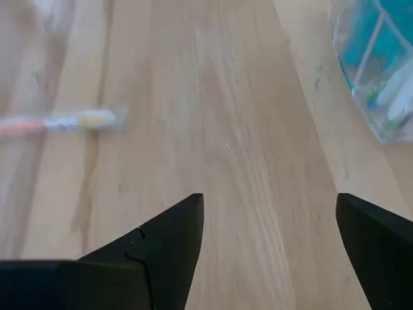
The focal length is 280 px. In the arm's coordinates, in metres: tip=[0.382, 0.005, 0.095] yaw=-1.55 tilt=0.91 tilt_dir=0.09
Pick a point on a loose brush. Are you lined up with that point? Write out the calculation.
Loose brush: at (44, 123)
Spot straight below the gripper: (270, 255)
Offset right in the picture ≈ -0.199 m
Offset up in the picture ≈ 0.115 m
Picture right, in the arm's axes = (cos(yaw), sin(yaw)) = (cos(-1.55), sin(-1.55)) = (0.021, -1.000)
Picture up, in the arm's axes = (-sin(yaw), cos(yaw)) = (1.000, 0.021)
Move = offset right × picture right + offset up × picture up = -0.199 × (0.021, -1.000) + 0.115 × (1.000, 0.021) = (0.111, 0.201) m
New position = tip + move = (0.382, 0.005) + (0.111, 0.201) = (0.493, 0.206) m
Distance to move = √(0.111² + 0.201²) = 0.230 m
Lined up (within 0.02 m)? 0.230 ≥ 0.02, so no
